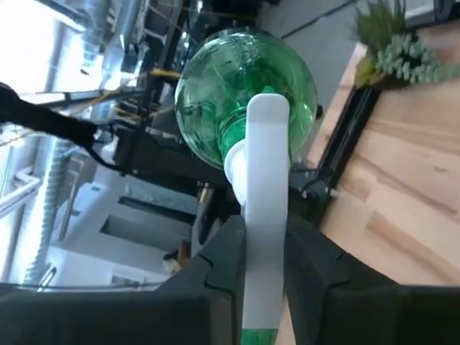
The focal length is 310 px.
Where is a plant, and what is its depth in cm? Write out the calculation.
Pixel: (380, 24)
Edge pixels: (355, 27), (405, 27)
Span in pixels = 405 - 355 = 50 px
Physical span: about 7.0 cm
Depth = focal length * physical span / span in pixels = 310 * 7.0 / 50 = 43.4 cm
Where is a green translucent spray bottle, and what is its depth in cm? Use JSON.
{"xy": [238, 144], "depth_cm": 13.0}
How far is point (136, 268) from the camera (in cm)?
599.6
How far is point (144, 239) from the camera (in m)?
6.351
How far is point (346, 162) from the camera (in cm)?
59.4
